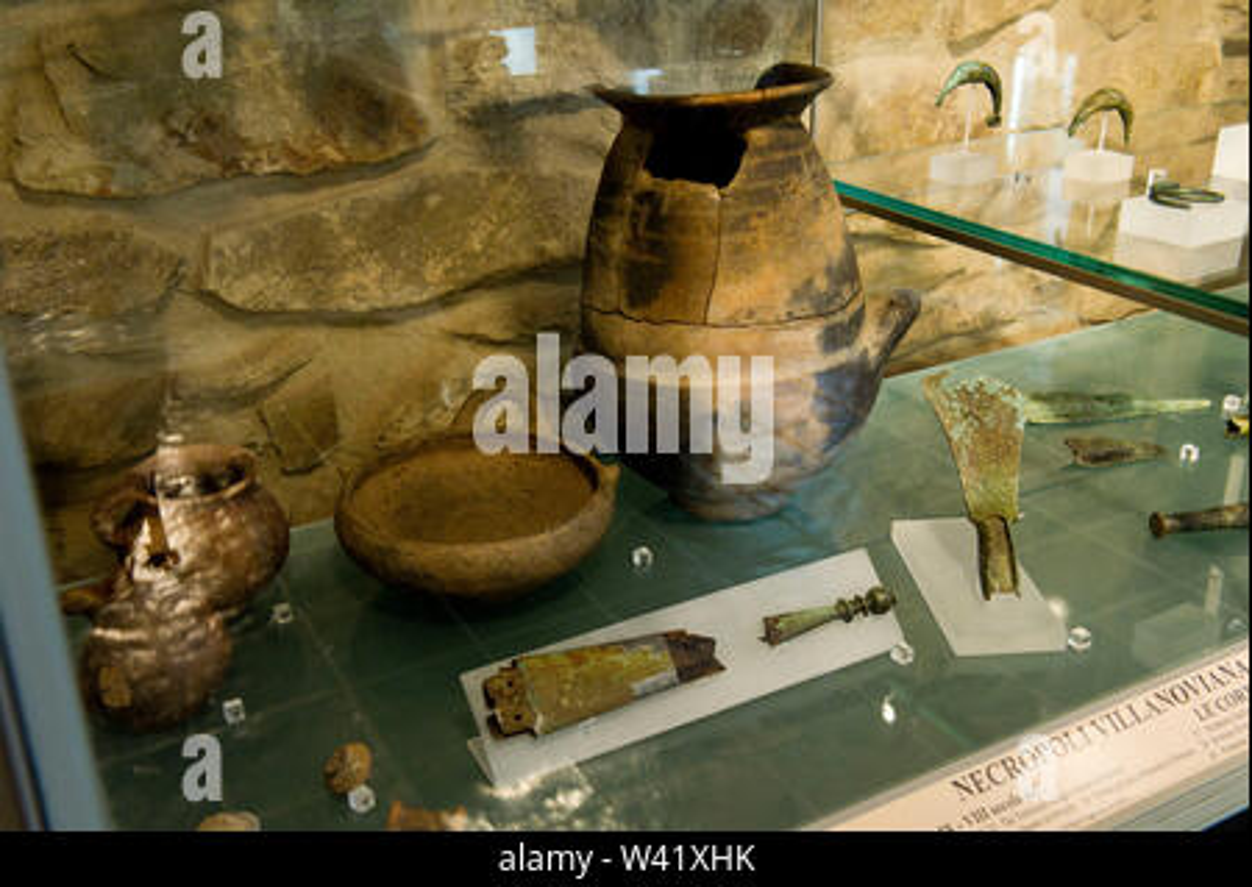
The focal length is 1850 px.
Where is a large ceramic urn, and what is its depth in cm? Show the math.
Position in the image: (733, 282)
Edges: (699, 98), (777, 504)
Apparent size = sqrt((777 - 699)**2 + (504 - 98)**2) = 413 px
Actual size ~ 30.6 cm
Distance = focal length * actual size / apparent size = 1850 * 30.6 / 413 = 137.1 cm
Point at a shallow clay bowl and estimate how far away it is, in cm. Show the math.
Position in the image: (474, 518)
Edges: (335, 524), (610, 510)
Apparent size = sqrt((610 - 335)**2 + (524 - 510)**2) = 275 px
Actual size ~ 21.1 cm
Distance = focal length * actual size / apparent size = 1850 * 21.1 / 275 = 141.9 cm
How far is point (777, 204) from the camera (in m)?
1.35
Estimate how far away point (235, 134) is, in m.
1.39
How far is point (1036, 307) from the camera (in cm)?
178.0
